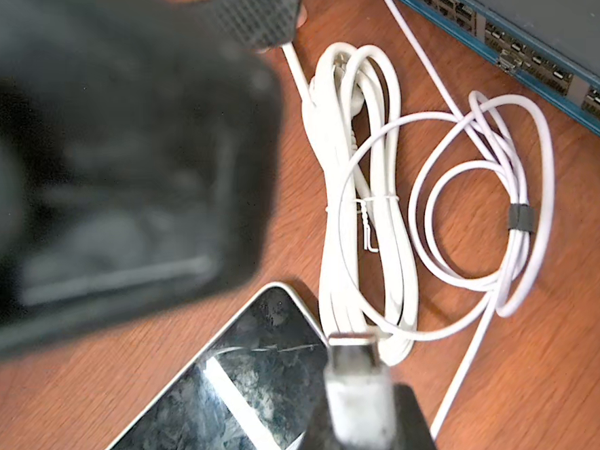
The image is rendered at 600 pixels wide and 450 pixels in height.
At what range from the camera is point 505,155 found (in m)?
0.25

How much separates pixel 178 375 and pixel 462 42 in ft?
0.86

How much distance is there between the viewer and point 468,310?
0.25 metres

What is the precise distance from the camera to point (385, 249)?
0.833 ft

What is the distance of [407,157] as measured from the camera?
0.28 metres

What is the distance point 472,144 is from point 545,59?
2.46 inches

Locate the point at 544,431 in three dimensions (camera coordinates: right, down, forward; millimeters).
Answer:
(122, 94, 224)

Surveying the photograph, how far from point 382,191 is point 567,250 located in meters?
0.11

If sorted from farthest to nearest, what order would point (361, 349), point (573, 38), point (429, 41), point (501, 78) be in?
point (429, 41) → point (501, 78) → point (573, 38) → point (361, 349)

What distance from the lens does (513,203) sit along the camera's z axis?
240 mm

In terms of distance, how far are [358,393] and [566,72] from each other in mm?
221

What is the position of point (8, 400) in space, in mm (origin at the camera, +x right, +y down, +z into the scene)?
(-181, 100, 344)

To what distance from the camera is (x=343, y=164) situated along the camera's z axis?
259 millimetres

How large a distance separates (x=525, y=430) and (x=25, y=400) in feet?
1.00

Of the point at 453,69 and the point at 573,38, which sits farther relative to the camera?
the point at 453,69

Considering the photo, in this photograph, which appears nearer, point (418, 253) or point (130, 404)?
point (418, 253)

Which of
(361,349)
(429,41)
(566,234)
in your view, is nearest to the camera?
(361,349)

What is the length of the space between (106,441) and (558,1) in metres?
0.35

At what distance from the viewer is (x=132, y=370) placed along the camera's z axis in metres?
0.32

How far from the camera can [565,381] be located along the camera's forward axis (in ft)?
0.73

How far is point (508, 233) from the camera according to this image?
24.8 cm

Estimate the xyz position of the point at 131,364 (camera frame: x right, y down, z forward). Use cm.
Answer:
(-10.0, 7.7, 31.6)

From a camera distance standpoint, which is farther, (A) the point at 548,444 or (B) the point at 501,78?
(B) the point at 501,78
